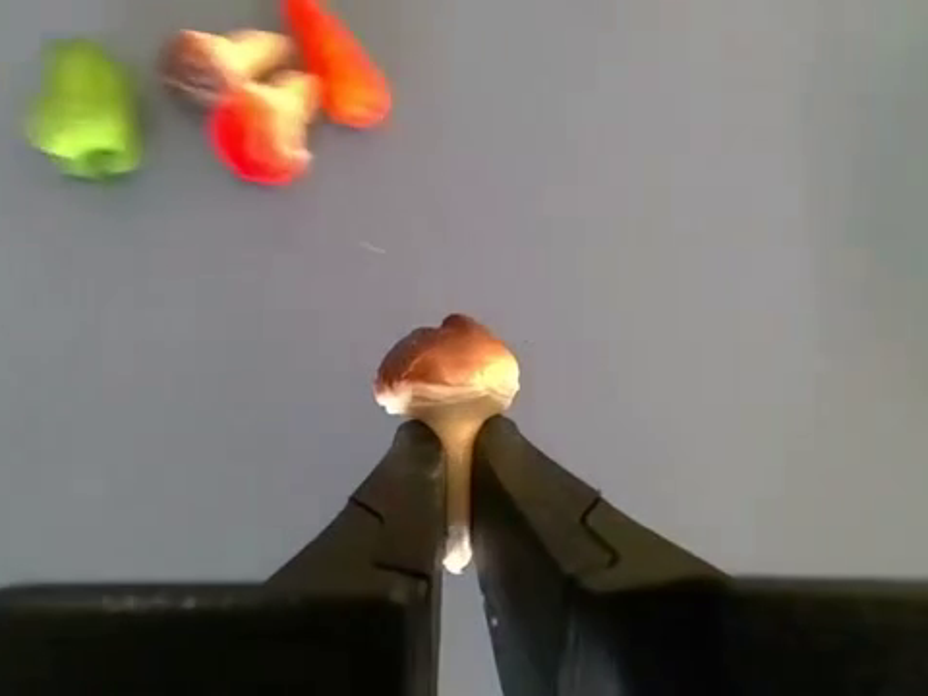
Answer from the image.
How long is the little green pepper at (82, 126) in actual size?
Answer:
close to 0.037 m
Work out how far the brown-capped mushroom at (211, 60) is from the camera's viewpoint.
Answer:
Approximately 0.169 m.
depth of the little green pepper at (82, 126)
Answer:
About 0.165 m from the camera.
